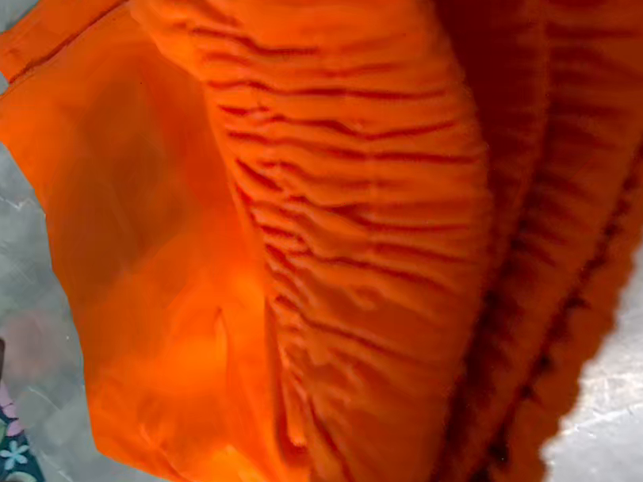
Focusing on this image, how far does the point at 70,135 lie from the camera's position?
30.8cm

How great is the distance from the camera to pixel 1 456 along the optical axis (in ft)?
2.669

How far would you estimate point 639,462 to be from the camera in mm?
179

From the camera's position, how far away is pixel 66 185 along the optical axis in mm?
316

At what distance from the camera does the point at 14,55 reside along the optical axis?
0.378 metres

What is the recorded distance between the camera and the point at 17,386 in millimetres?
728

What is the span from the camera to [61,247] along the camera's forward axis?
32.4 cm

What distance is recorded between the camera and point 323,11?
0.212 ft

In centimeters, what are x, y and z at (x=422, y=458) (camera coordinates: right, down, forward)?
(1.3, 2.5, 6.8)

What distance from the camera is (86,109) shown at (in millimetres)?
298
